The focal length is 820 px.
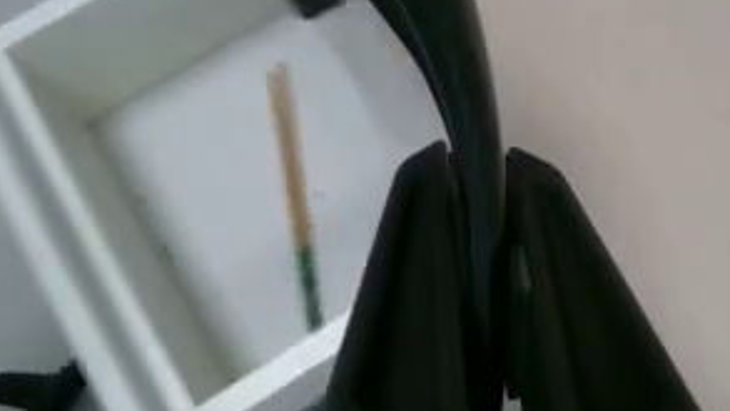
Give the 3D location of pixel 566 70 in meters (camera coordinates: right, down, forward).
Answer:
(0.056, -0.038, 0.225)

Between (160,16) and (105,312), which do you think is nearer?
(105,312)

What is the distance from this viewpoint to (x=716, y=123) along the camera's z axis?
0.707ft

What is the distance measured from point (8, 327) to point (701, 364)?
1.048 metres

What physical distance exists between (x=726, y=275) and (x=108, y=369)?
36.8cm

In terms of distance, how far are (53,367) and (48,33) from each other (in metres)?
0.598

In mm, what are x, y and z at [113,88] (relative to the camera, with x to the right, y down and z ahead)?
(-210, -97, 687)

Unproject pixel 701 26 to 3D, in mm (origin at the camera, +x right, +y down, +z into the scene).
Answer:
(95, -51, 224)

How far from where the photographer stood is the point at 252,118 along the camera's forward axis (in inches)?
27.12

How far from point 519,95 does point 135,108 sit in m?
0.542

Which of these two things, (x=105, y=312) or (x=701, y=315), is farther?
(x=105, y=312)

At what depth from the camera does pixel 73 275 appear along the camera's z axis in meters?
0.498

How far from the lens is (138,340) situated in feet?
1.675

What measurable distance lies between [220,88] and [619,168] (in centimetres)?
53.0

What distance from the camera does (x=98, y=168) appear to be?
647 millimetres

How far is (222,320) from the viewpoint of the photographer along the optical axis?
65.2 centimetres

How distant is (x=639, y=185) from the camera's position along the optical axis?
21.3 cm

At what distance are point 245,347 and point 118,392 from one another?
0.593ft

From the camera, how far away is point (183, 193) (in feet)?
2.237

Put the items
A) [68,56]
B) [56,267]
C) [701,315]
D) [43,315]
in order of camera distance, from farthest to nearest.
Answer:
1. [43,315]
2. [68,56]
3. [56,267]
4. [701,315]

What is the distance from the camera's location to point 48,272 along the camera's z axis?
19.37 inches

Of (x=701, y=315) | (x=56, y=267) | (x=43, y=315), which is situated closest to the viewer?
(x=701, y=315)
